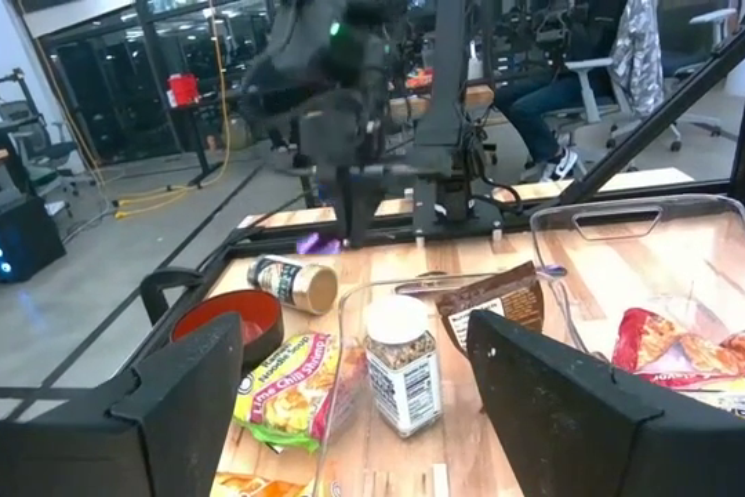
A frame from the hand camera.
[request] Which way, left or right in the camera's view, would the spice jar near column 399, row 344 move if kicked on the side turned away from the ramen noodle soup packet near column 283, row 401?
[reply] Left
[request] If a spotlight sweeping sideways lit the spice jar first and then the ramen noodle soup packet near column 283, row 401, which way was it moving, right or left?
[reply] Left
